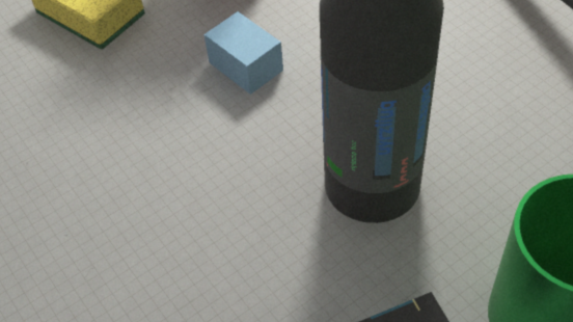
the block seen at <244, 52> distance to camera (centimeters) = 69.3
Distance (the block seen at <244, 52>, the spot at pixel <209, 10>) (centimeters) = 10.8
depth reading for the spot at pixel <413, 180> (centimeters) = 60.0
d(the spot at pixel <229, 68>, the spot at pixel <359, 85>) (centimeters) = 22.8
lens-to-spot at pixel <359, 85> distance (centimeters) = 50.5
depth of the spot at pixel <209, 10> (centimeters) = 78.0
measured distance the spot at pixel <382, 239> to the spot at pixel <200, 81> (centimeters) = 22.6
